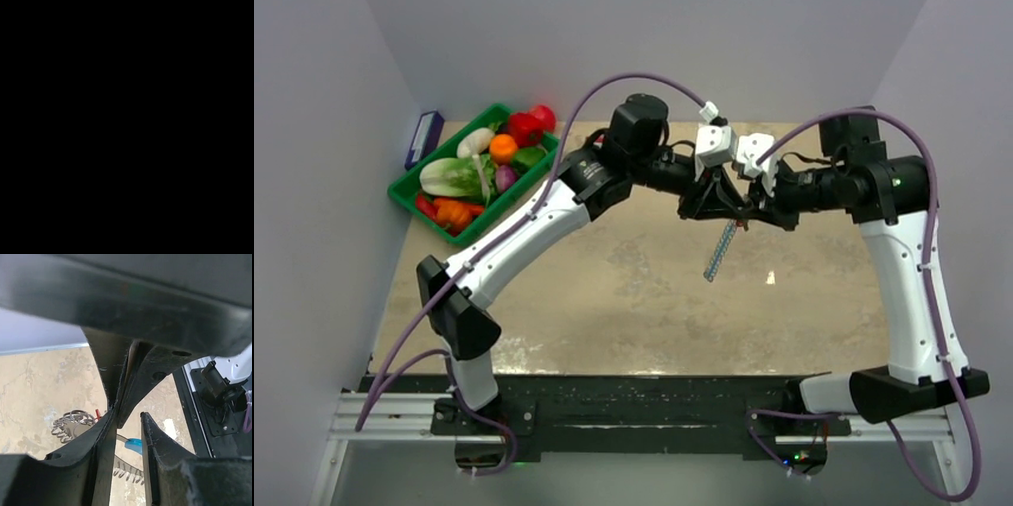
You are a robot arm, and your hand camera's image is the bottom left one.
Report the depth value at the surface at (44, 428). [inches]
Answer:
About 20.4in.
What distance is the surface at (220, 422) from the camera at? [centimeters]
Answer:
About 49.9cm.
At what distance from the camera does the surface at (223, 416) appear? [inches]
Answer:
About 19.8in.
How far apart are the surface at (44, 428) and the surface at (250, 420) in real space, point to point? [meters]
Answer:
About 0.522m.
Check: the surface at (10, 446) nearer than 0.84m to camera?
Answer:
Yes.
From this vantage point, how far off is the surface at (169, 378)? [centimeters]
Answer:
About 58.6cm.
